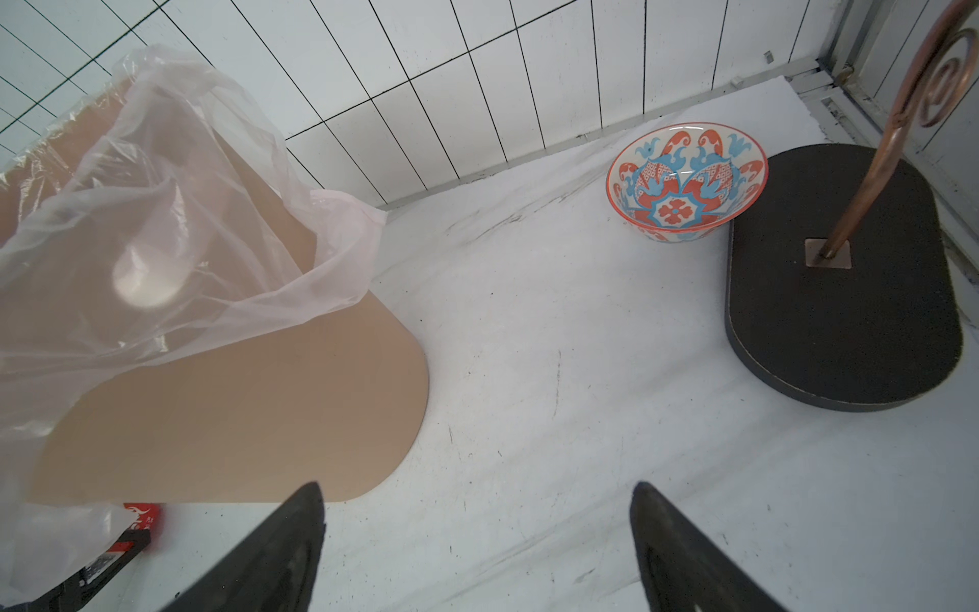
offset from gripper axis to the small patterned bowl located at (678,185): Right 8 inches, then up 1 inch.
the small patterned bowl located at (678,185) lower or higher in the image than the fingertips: Higher.
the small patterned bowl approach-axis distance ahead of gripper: 12 inches.
